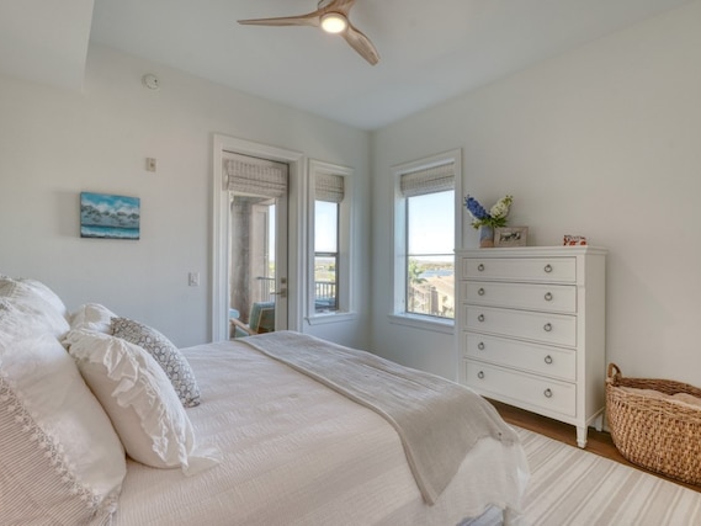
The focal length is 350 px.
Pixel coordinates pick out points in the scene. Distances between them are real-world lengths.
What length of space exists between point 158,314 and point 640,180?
3.60 metres

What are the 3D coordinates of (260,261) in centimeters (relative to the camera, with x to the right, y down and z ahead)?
(-104, -1, 406)

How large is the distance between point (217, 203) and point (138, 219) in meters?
0.62

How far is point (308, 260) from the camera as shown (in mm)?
3705

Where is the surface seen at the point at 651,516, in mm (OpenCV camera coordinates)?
(1423, 1201, 1687)

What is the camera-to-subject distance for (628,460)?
2.14 metres

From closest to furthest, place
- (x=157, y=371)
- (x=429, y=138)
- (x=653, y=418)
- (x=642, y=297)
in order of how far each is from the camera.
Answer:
(x=157, y=371) < (x=653, y=418) < (x=642, y=297) < (x=429, y=138)

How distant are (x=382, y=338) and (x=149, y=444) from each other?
3.33 meters

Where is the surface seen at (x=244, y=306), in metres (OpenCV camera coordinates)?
(-1.29, 0.53, 4.30)

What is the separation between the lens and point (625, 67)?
2425 millimetres

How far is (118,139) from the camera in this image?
102 inches

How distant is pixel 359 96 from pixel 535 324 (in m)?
2.49

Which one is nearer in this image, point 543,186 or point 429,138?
point 543,186

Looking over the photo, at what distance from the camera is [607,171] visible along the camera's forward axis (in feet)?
8.22

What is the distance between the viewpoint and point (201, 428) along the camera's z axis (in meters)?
1.15

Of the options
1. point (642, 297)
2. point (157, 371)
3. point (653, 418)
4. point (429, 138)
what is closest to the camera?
point (157, 371)

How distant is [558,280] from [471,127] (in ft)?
5.50

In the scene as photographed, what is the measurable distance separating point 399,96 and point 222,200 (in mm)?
1907

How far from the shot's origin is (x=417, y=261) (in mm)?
3931

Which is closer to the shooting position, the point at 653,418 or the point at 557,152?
the point at 653,418

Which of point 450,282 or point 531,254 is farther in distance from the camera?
point 450,282

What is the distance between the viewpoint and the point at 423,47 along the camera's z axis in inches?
101

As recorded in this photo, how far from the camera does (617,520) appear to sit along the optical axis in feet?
5.46
